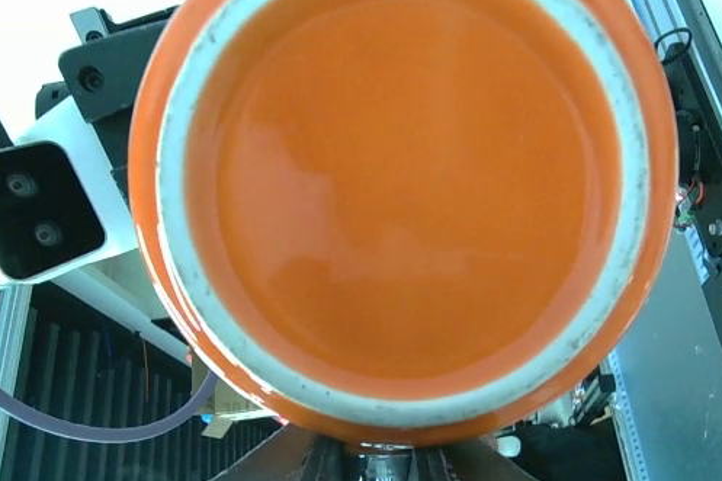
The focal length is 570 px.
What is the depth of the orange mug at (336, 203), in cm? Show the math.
Physical span ~ 8.9 cm
Edge pixels: (131, 203), (673, 203)
Apparent span = 673 - 131 = 542 px
Depth = focal length * physical span / apparent span = 570 * 8.9 / 542 = 9.4 cm
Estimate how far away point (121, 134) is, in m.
0.184
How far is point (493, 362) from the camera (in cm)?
9.8
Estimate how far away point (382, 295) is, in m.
0.101
